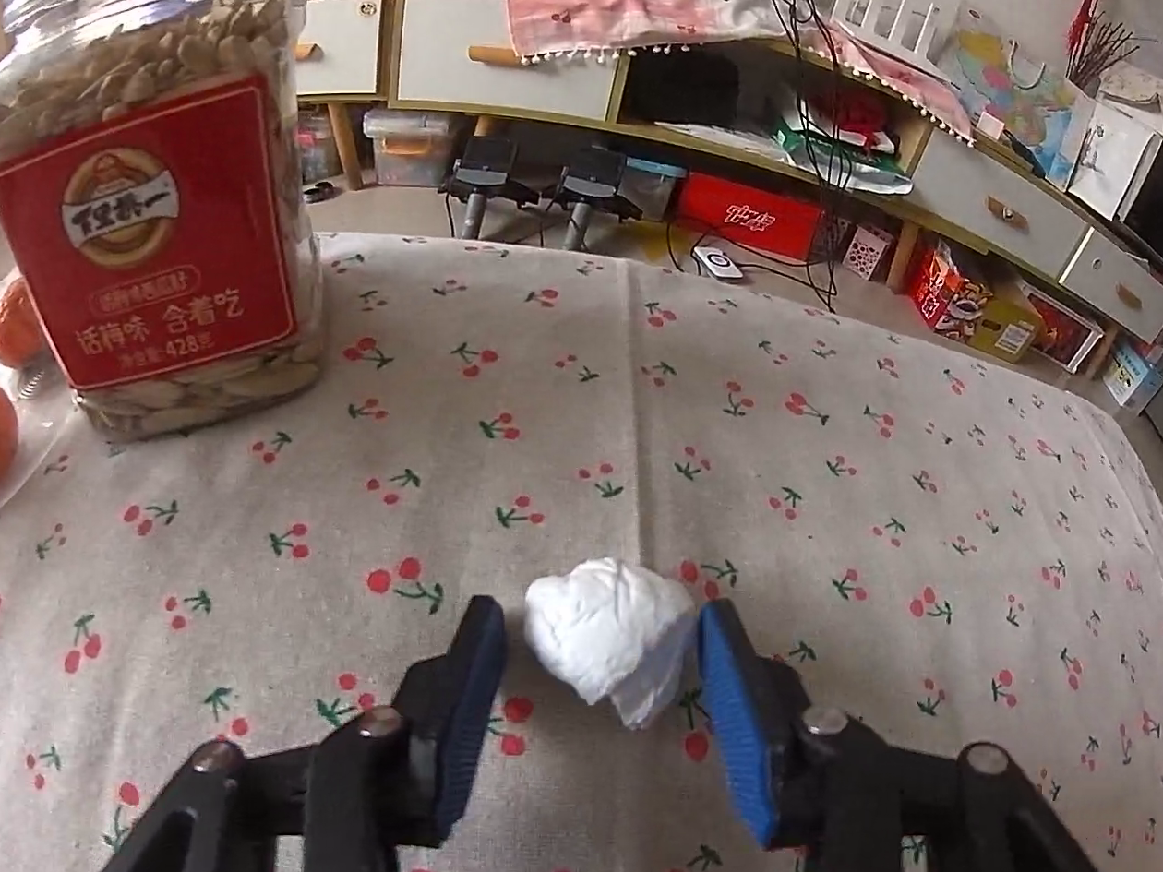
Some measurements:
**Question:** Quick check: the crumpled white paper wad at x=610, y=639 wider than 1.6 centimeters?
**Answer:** yes

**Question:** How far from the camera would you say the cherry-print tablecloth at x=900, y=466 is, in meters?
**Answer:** 0.191 meters

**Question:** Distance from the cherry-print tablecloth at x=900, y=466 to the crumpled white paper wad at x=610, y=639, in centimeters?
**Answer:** 14.3 centimeters

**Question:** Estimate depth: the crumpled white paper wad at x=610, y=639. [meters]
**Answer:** 0.106 meters

